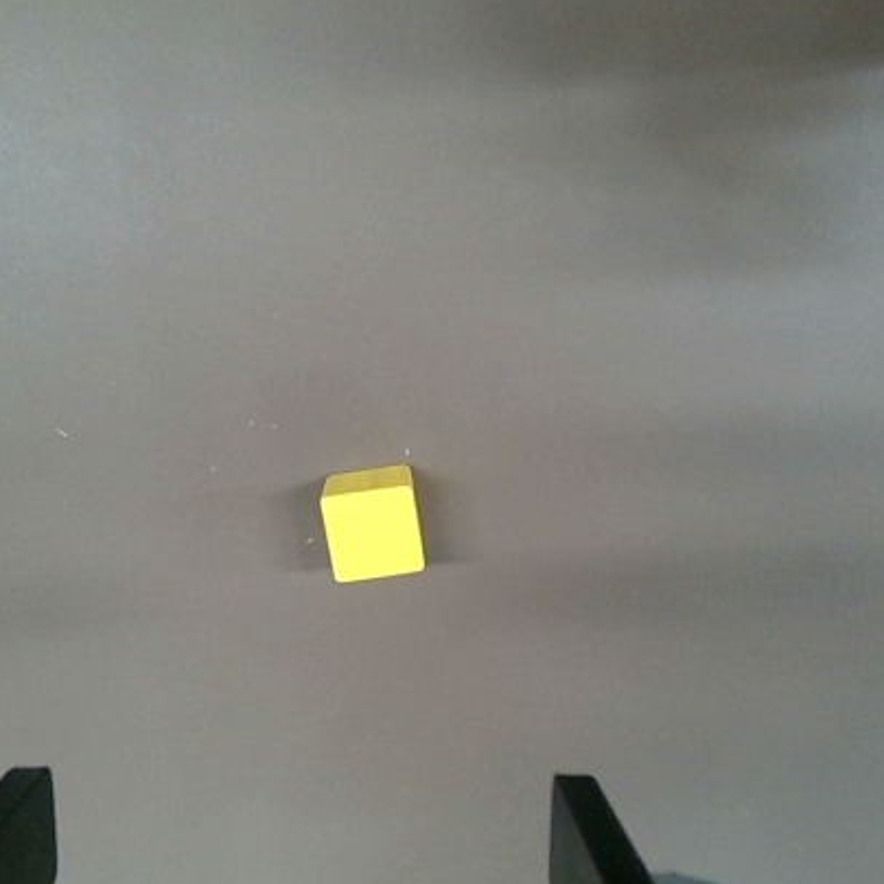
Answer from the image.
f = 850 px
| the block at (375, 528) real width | 5.2 cm |
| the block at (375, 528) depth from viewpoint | 44.9 cm |
